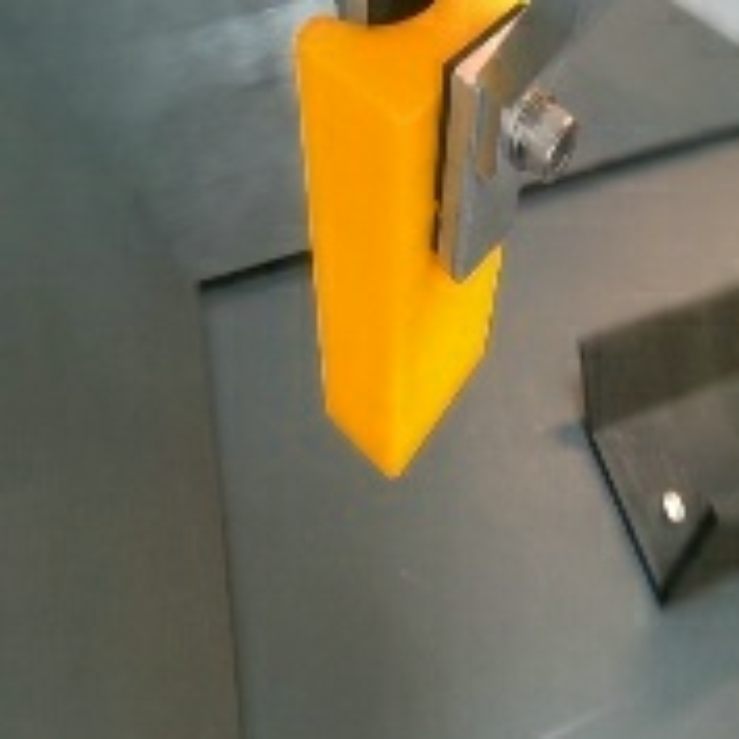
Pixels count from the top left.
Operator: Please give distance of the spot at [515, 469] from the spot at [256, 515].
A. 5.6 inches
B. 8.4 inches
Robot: A
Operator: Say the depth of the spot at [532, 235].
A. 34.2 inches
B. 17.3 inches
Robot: B
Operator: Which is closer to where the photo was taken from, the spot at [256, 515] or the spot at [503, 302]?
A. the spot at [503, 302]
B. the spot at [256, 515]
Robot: B
